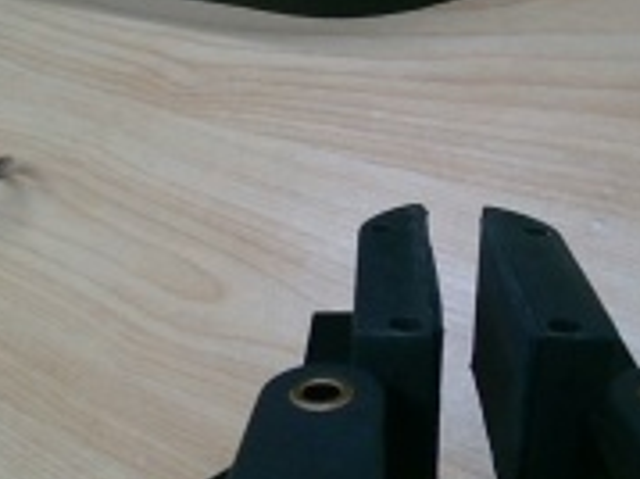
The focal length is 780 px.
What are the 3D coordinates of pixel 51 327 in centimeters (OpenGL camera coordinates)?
(-6.4, -2.1, -19.2)

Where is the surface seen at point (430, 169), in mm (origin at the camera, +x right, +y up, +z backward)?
(27, 17, -188)

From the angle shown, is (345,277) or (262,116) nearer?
(345,277)

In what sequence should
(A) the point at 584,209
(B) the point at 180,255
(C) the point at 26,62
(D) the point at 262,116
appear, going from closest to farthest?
(A) the point at 584,209, (B) the point at 180,255, (D) the point at 262,116, (C) the point at 26,62

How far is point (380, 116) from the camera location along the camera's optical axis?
0.672ft

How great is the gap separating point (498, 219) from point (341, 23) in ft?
0.492

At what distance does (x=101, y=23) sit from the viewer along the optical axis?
0.272m

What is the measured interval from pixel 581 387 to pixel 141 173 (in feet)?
0.541

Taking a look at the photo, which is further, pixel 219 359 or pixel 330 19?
pixel 330 19

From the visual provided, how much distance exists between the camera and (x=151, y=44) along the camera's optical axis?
256 millimetres

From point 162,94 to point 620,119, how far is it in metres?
0.132

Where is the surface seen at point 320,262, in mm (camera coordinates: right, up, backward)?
(0, -5, -180)

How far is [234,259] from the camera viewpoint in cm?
18.9

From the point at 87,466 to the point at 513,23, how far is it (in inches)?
6.11

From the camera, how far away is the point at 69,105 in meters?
0.247

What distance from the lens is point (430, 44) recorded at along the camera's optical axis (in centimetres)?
21.7

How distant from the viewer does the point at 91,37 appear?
0.879 ft

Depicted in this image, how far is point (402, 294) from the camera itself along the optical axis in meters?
0.083

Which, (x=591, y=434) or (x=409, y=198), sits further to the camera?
(x=409, y=198)

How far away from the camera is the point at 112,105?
0.790 ft

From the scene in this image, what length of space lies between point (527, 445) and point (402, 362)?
0.015 meters

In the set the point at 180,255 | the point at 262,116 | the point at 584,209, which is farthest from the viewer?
the point at 262,116

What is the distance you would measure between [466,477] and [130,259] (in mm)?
102
